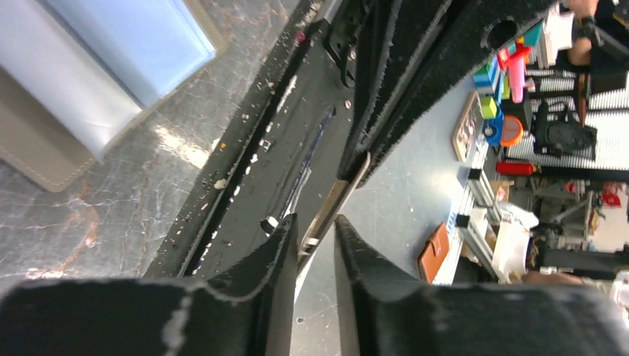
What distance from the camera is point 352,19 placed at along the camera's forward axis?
0.362 meters

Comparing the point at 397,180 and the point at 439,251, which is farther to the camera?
the point at 439,251

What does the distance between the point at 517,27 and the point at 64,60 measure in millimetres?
222

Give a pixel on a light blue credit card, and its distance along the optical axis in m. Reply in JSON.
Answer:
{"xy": [133, 52], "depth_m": 0.203}

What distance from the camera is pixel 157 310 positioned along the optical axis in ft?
0.123

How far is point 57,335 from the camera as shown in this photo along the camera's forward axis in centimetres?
3.0

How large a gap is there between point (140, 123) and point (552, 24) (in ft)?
4.325

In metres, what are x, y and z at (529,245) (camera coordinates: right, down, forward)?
(0.561, 0.176, 0.855)

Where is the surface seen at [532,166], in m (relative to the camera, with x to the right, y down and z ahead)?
(2.407, -0.147, 3.601)

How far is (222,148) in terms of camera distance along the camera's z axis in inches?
11.10

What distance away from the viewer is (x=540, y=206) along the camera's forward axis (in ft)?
17.314

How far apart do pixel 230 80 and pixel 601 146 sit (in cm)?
422.0

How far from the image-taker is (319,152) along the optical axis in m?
0.350

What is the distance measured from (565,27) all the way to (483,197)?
771 mm

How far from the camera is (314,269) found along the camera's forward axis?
0.362m

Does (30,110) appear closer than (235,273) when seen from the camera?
No

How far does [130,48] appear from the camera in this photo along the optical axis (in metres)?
0.202

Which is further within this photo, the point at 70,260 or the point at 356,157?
the point at 70,260
